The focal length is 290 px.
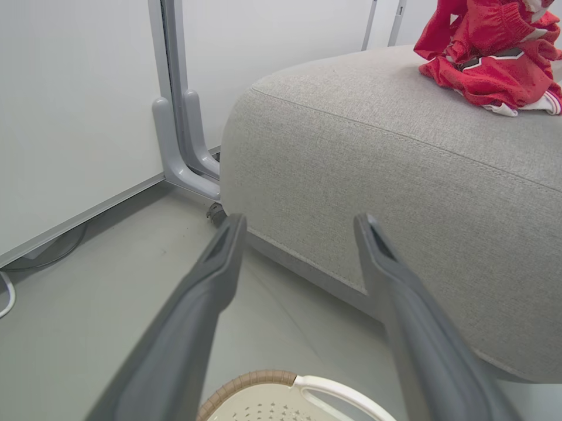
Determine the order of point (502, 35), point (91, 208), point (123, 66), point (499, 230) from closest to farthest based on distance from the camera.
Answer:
point (499, 230) < point (502, 35) < point (123, 66) < point (91, 208)

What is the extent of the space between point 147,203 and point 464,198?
669mm

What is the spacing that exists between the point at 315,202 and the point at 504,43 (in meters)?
0.296

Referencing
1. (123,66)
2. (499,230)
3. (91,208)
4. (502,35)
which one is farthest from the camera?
(91,208)

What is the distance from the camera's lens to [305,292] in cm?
54.1

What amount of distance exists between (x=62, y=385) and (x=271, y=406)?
30.8 cm

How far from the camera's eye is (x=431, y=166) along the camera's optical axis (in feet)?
0.908

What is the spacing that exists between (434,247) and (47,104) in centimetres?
56.5

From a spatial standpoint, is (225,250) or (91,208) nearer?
(225,250)

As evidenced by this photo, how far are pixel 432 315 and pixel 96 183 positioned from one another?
0.624m

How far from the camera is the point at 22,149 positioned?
1.426ft

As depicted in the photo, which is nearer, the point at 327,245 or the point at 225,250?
the point at 225,250

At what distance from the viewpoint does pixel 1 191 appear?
43.3 cm

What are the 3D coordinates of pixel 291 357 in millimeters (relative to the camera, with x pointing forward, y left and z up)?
(446, -17, -228)

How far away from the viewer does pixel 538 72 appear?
0.291 m

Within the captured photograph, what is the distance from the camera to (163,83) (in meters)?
0.585

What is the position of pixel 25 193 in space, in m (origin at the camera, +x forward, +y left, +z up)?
(0.461, 0.390, 0.027)

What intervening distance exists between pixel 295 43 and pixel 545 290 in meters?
0.913

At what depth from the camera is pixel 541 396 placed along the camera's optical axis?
0.392 meters

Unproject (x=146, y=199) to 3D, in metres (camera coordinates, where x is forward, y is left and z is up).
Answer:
(0.723, 0.322, 0.027)

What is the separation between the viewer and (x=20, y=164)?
0.440m

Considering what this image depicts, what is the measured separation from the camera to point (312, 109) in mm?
344

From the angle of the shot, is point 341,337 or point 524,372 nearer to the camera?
point 524,372
